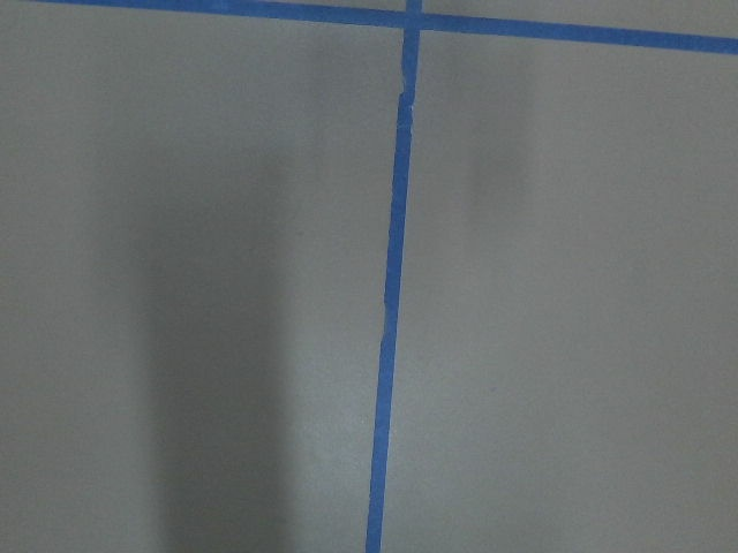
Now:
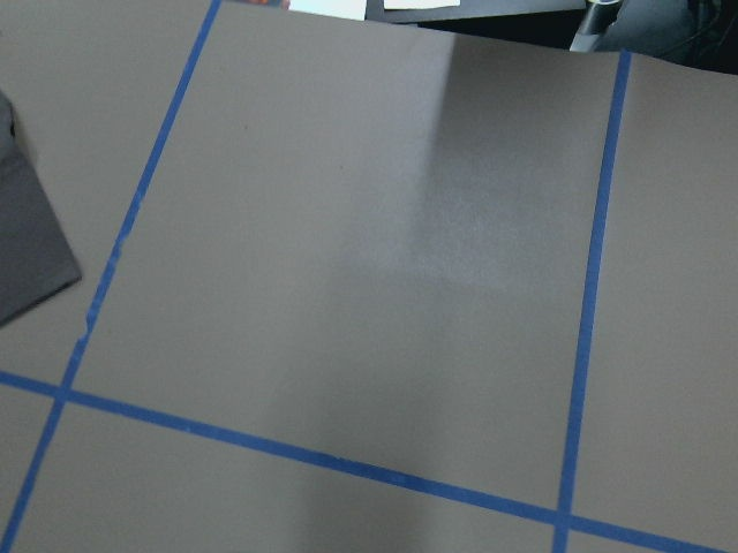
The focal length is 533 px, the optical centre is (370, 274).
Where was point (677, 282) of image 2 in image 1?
out of view
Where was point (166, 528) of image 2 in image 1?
out of view
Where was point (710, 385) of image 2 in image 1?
out of view
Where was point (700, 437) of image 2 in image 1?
out of view
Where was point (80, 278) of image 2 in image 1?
out of view
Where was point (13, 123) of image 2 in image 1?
out of view
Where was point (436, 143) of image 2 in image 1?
out of view
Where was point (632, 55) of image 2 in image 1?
out of view
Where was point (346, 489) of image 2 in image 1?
[160, 27]
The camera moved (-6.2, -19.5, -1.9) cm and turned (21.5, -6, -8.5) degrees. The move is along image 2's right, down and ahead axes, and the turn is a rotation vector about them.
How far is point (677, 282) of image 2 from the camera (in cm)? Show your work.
Match in image 1: out of view, so can't triangulate
Depth by eye ≈ 42.8 cm
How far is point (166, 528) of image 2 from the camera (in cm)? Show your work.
Match in image 1: out of view, so can't triangulate
Depth by eye ≈ 40.0 cm
